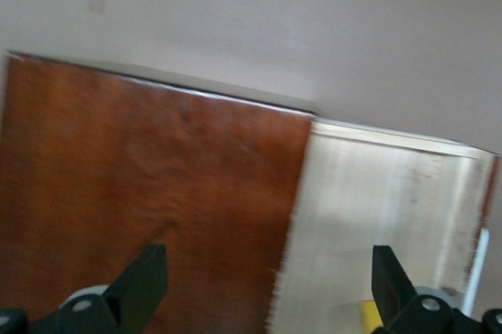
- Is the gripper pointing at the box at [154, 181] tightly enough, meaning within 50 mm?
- no
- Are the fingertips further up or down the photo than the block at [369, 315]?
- up
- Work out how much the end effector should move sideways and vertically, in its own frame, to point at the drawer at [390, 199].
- right: 120 mm, down: 46 mm
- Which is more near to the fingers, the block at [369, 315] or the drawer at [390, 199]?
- the drawer
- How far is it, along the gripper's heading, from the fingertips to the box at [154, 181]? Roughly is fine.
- about 128 mm
